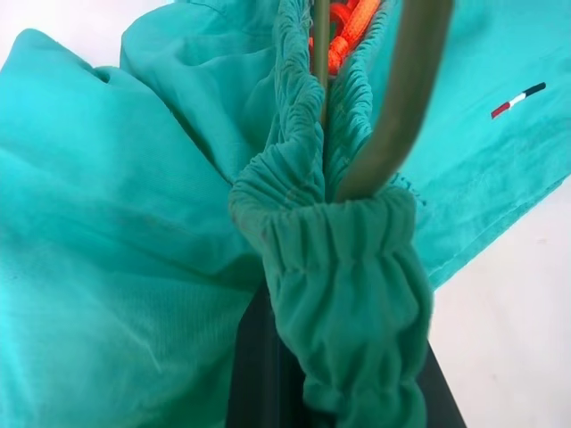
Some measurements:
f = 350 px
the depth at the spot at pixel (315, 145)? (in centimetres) Approximately 6.8 centimetres.
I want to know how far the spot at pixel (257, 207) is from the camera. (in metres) Approximately 0.063 metres.
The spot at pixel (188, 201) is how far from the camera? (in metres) Approximately 0.097 metres.
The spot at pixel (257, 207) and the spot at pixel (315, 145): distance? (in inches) Approximately 0.7 inches.
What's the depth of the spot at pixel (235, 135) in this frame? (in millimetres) Approximately 106 millimetres.
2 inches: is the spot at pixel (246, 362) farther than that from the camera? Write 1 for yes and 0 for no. 1
